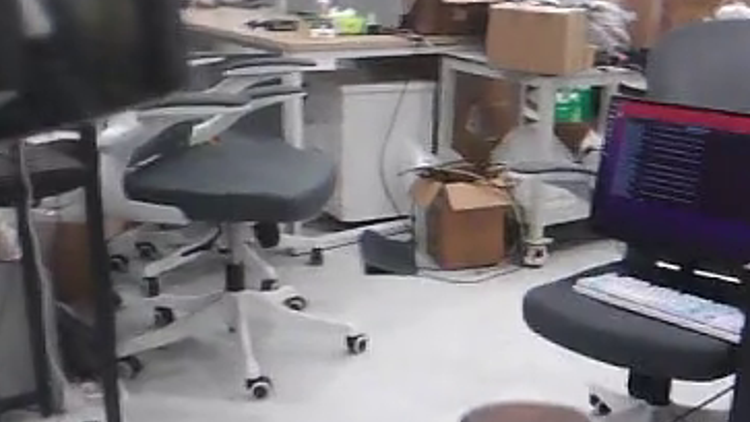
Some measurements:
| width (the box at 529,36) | 19.6 cm |
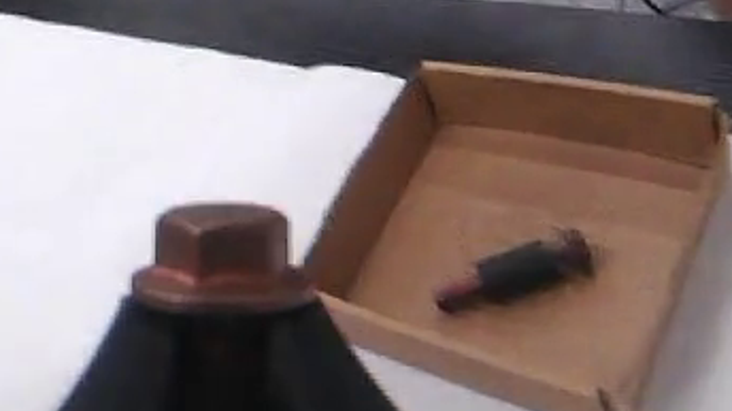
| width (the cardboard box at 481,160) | 16.4 cm |
